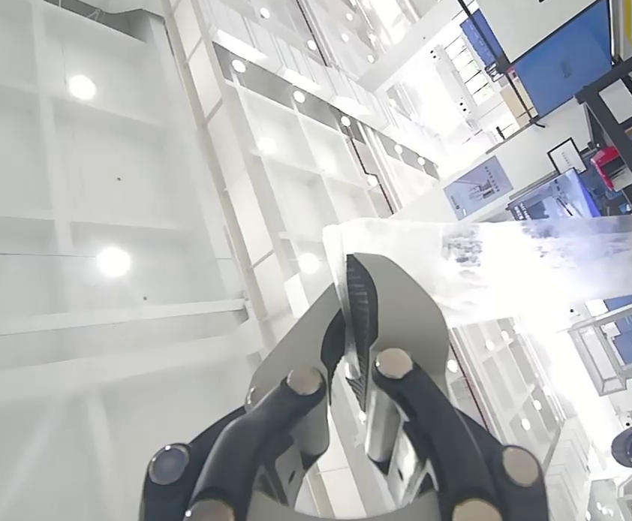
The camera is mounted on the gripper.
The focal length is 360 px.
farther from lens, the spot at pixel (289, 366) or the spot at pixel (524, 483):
The spot at pixel (289, 366).
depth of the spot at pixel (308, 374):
8.6cm.
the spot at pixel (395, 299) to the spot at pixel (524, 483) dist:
5.1cm.
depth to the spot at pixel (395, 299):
9.9cm.
